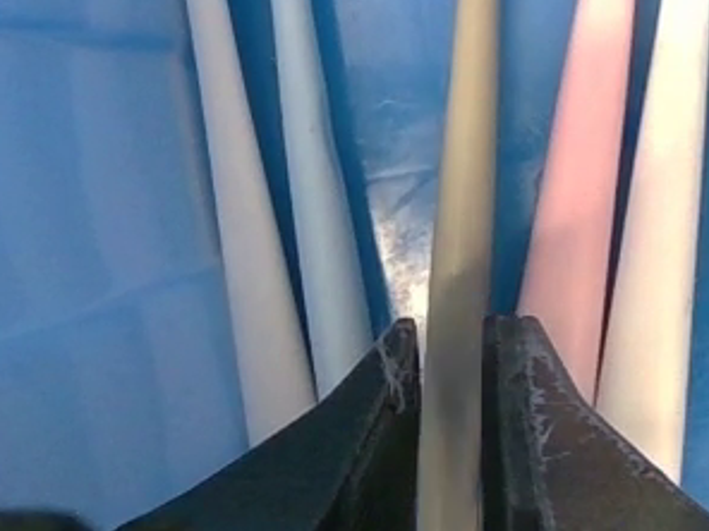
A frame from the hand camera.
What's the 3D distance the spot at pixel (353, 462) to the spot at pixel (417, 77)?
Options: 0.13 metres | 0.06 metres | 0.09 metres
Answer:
0.09 metres
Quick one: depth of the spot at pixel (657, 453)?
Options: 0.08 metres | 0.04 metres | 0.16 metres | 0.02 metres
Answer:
0.16 metres
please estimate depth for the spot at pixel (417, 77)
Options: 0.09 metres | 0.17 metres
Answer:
0.17 metres
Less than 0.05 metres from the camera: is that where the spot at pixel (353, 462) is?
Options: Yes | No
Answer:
No
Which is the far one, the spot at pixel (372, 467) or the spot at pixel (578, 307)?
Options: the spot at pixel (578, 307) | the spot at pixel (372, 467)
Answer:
the spot at pixel (578, 307)
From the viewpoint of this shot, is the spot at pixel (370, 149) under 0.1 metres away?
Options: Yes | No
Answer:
No
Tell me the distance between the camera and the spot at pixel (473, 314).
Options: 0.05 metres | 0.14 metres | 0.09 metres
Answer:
0.14 metres
